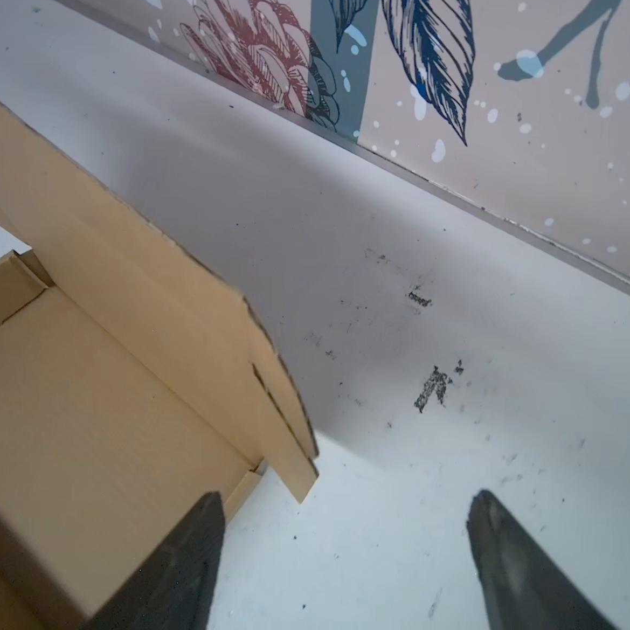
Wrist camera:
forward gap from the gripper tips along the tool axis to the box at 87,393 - 7.6 in
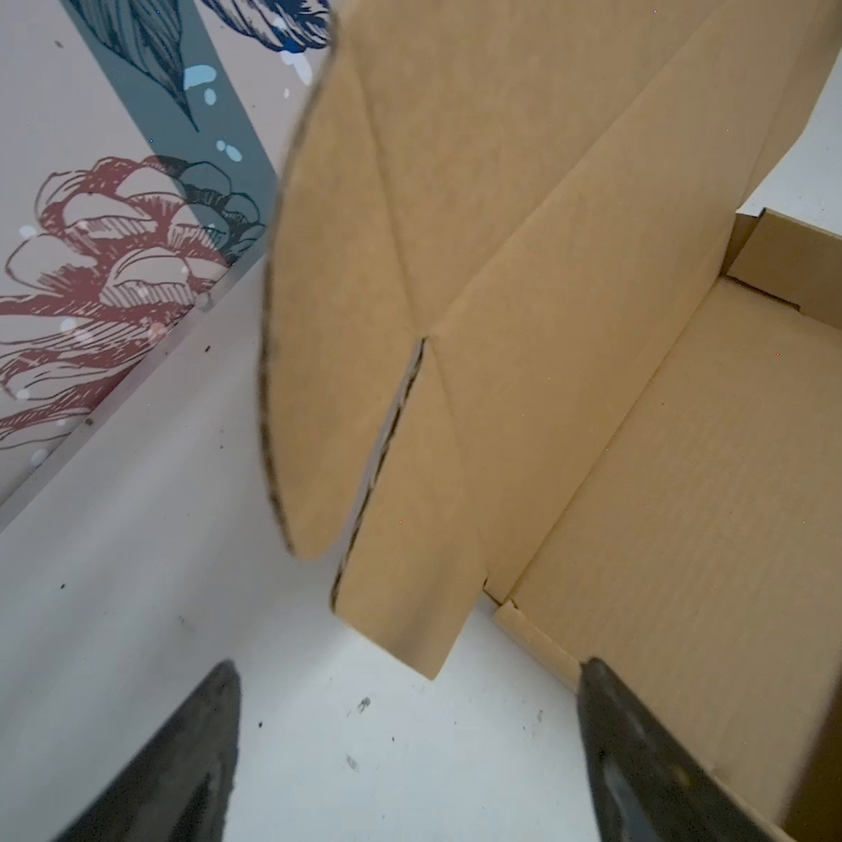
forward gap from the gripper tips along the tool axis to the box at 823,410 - 7.5 in
